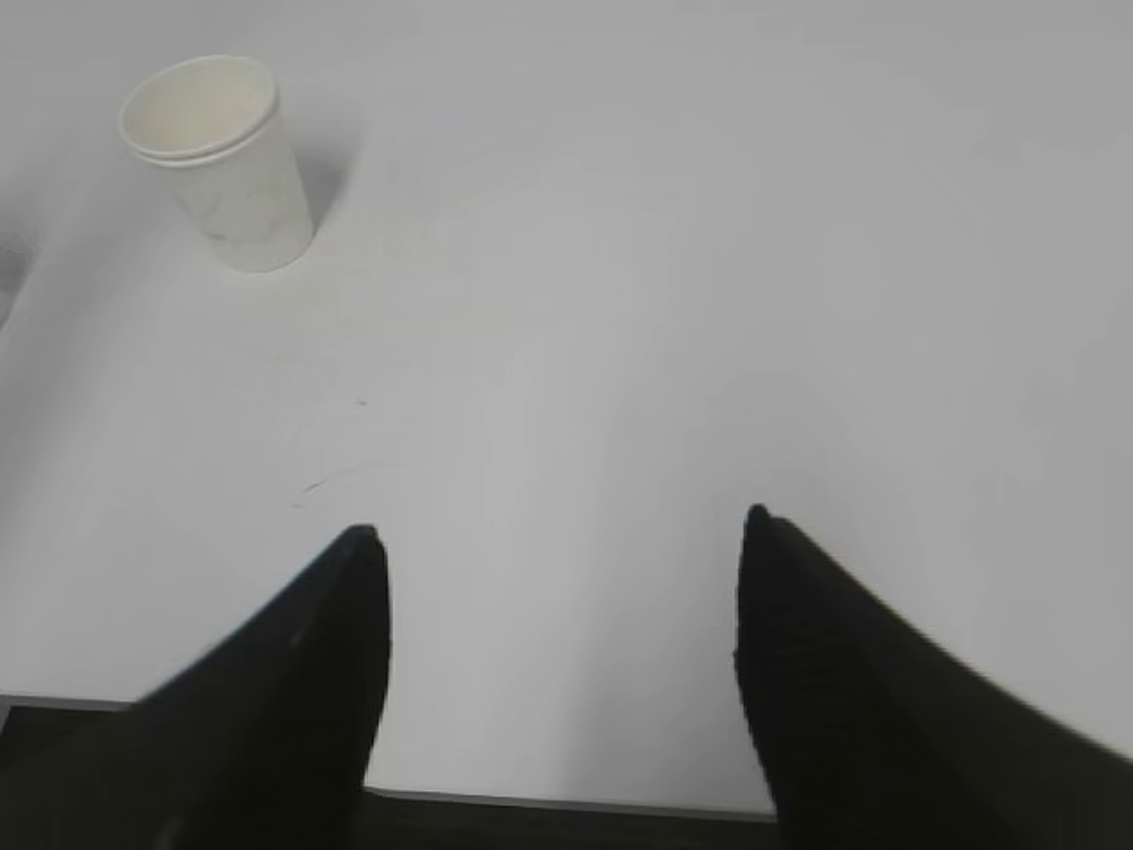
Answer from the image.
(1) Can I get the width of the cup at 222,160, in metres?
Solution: about 0.064 metres
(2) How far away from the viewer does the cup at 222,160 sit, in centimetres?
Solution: about 39.7 centimetres
